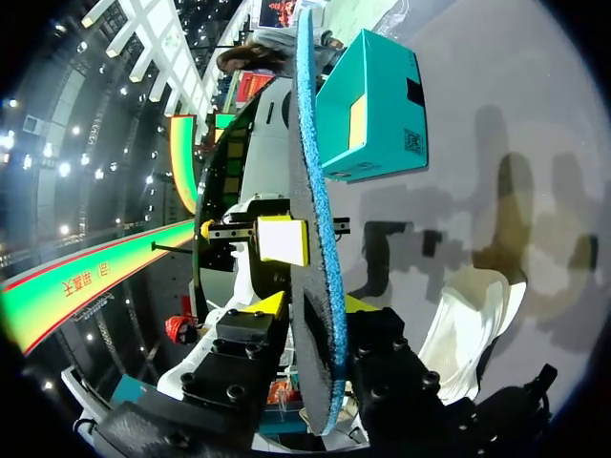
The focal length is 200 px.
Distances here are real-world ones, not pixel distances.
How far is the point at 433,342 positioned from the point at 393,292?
0.17 m

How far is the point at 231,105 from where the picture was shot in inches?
228.50

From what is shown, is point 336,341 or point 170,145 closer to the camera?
point 336,341

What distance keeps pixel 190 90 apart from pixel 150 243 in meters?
5.58

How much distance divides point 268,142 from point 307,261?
2.62 m

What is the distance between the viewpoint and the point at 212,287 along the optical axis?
2.46 m

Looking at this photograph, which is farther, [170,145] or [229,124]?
[170,145]

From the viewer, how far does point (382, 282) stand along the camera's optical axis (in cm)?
43.3

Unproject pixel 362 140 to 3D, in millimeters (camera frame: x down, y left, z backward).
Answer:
(-240, -159, -569)

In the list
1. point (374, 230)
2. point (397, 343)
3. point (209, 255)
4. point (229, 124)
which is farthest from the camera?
point (209, 255)

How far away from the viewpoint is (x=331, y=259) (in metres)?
0.07

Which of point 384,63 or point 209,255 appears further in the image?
point 209,255

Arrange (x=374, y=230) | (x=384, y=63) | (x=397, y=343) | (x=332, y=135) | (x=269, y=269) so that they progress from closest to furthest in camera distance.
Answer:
(x=397, y=343)
(x=269, y=269)
(x=384, y=63)
(x=374, y=230)
(x=332, y=135)

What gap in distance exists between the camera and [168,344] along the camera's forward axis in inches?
203.57

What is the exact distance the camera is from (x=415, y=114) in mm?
306

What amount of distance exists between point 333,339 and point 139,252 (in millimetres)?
7125

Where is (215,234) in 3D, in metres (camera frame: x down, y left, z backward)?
(0.013, 0.084, -0.167)

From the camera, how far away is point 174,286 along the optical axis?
18.682 feet

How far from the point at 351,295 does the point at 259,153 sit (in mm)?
2280

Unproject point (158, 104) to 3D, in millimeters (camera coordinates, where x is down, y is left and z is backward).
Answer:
(-3723, 4902, -4346)

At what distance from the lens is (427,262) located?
30.7cm

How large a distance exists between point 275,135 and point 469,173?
2.56m

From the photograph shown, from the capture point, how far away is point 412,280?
13.22 inches
